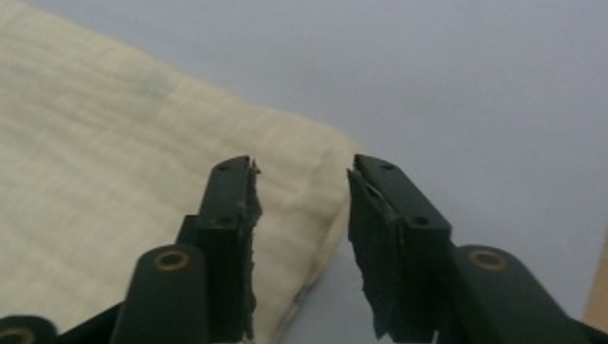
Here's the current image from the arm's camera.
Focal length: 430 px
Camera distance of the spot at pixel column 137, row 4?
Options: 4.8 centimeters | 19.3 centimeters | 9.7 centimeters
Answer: 19.3 centimeters
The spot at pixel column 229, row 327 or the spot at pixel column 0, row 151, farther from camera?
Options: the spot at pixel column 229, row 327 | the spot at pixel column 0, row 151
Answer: the spot at pixel column 0, row 151
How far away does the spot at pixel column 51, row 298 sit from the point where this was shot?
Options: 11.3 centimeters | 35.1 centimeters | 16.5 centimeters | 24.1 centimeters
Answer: 11.3 centimeters
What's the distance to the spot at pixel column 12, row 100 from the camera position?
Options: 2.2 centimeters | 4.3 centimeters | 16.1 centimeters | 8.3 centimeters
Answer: 16.1 centimeters
